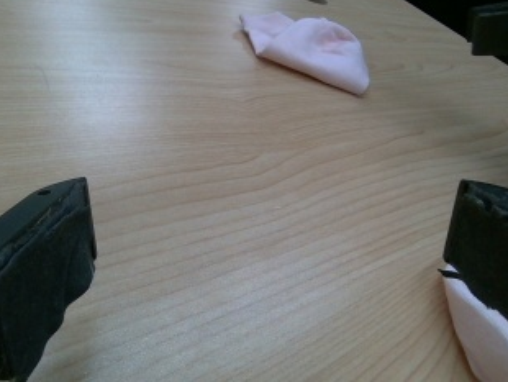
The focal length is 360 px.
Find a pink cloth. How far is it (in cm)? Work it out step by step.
Pixel: (310, 45)
Endpoints: (241, 17), (365, 67)
Span in pixels = sqrt((365 - 241)^2 + (67 - 17)^2) = 134 px
Actual span: about 11.3 cm
Depth = focal length * actual span / span in pixels = 360 * 11.3 / 134 = 30.4 cm
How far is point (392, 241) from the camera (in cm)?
17.8
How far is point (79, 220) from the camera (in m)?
0.082
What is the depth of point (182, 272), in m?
0.133
